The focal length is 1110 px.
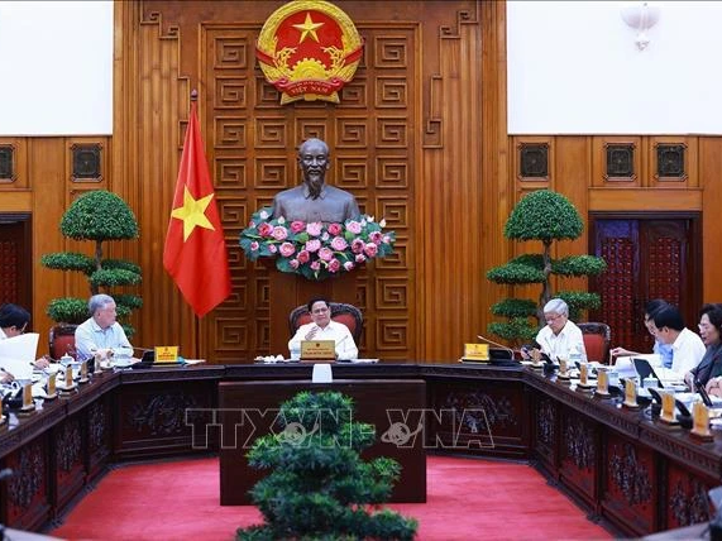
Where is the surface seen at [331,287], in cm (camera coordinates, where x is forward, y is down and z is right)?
(855, 13, -22)

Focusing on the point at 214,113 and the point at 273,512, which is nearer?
the point at 273,512

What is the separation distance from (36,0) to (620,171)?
5.15m

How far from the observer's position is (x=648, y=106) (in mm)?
9491

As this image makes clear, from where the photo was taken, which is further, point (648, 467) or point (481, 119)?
point (481, 119)

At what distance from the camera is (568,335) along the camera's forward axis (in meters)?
7.10

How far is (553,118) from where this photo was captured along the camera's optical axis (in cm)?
945

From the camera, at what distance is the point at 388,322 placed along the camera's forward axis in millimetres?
9459

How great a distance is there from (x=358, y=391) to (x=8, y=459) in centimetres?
193

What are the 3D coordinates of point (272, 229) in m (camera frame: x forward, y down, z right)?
(8.43, -0.31, -0.67)

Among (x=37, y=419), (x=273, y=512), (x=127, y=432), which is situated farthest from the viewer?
(x=127, y=432)

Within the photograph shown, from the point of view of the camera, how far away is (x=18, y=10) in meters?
9.37

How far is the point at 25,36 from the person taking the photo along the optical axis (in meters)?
9.38

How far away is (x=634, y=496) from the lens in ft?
15.6

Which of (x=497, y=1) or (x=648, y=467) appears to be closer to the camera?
(x=648, y=467)

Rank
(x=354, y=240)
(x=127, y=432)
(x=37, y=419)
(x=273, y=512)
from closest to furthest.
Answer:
(x=273, y=512)
(x=37, y=419)
(x=127, y=432)
(x=354, y=240)

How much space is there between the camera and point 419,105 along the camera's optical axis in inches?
372

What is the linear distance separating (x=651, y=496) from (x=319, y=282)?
445 centimetres

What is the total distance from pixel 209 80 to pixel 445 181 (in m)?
2.19

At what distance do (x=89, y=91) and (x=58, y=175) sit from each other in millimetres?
754

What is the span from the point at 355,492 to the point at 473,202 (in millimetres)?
5754

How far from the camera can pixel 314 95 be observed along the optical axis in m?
9.37

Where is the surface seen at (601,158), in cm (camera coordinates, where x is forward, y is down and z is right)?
(941, -94, 203)
